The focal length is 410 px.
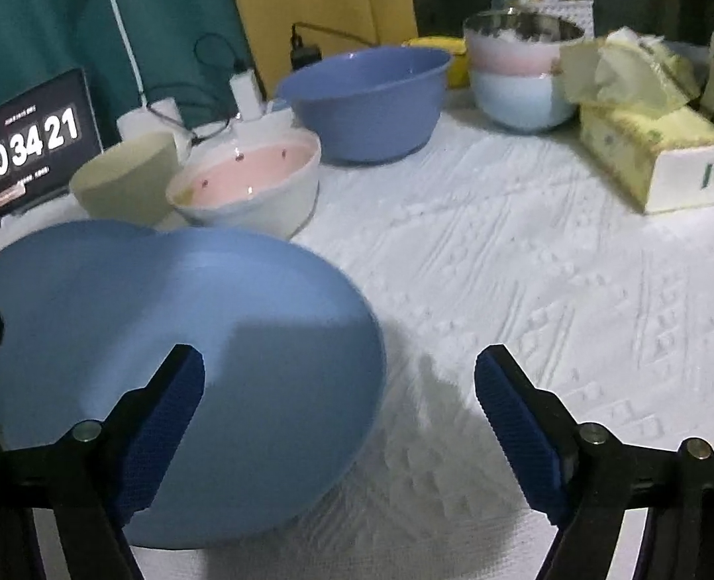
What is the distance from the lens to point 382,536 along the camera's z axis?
0.443ft

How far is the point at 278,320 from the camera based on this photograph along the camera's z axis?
0.221 metres

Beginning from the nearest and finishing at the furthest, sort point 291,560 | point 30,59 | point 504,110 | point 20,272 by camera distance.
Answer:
1. point 291,560
2. point 20,272
3. point 504,110
4. point 30,59

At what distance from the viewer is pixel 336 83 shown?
38.1 centimetres

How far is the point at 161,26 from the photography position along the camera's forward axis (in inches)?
16.44

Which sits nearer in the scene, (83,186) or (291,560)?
(291,560)

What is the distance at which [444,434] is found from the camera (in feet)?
0.535

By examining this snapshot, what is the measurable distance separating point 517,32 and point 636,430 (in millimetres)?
361

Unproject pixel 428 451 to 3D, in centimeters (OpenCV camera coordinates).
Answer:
(3.0, 6.8, 15.8)

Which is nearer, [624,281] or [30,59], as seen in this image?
[624,281]

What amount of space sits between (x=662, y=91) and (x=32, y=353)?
451 mm

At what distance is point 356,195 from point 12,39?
617 millimetres

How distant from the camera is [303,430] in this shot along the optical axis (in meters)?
0.171

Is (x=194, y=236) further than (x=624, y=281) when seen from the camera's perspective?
Yes

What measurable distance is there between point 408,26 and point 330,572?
0.554m

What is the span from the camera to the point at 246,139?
31.9cm

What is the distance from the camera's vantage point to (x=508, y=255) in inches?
9.21

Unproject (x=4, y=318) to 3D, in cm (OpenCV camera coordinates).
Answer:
(-24.0, 3.0, 20.2)

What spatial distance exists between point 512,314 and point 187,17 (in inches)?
21.22

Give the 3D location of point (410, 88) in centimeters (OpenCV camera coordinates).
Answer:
(4.2, -14.9, 27.6)

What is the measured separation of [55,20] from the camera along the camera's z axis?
0.383m

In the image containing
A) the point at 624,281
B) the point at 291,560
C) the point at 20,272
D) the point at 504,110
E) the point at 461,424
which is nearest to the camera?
the point at 291,560

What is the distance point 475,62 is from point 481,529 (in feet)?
1.135
